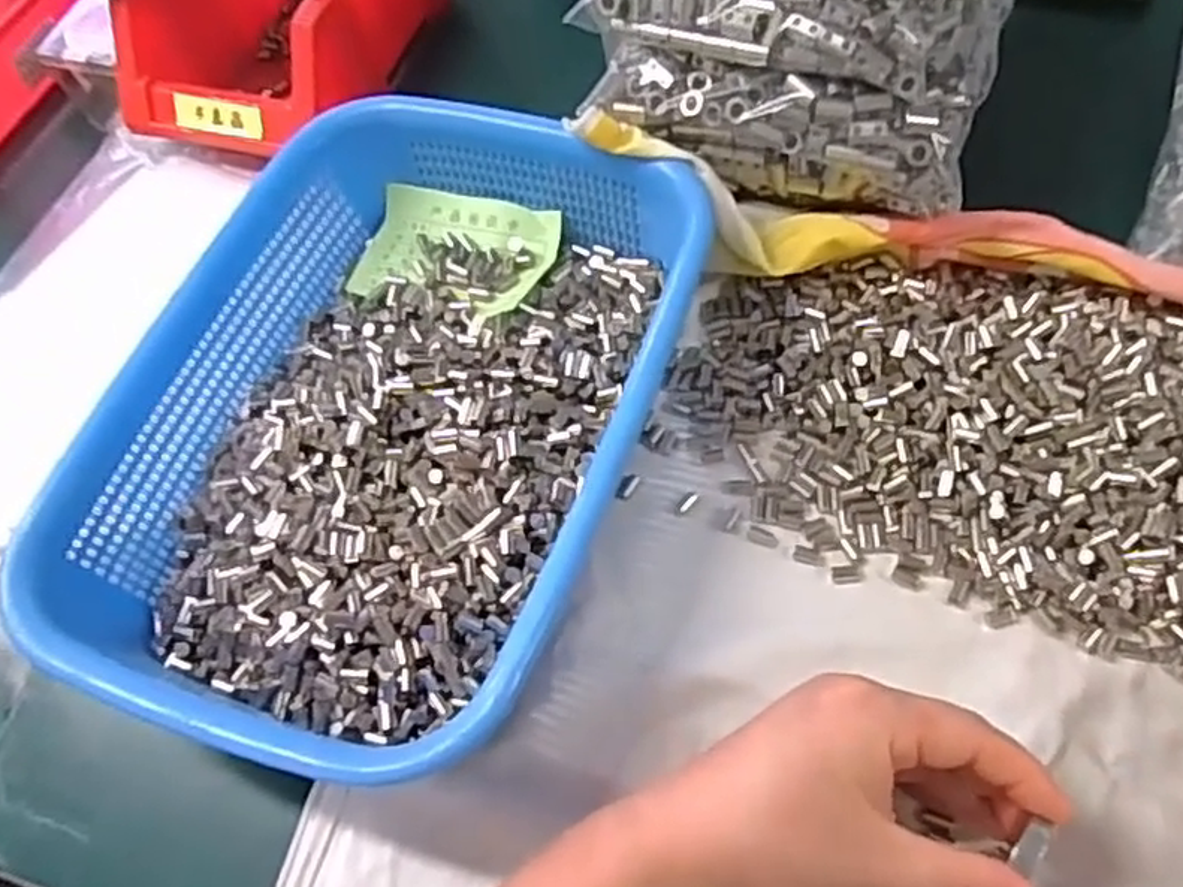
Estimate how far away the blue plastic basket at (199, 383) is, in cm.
39.8
